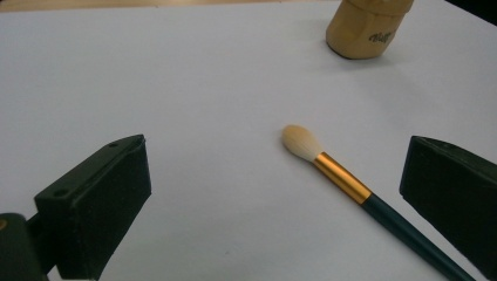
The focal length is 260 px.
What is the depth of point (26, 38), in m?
0.273
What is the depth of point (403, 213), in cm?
19.0
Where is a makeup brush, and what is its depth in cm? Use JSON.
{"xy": [300, 143], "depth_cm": 20.6}
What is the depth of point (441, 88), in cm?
31.4
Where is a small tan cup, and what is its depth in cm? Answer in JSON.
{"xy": [365, 24], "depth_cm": 29.5}
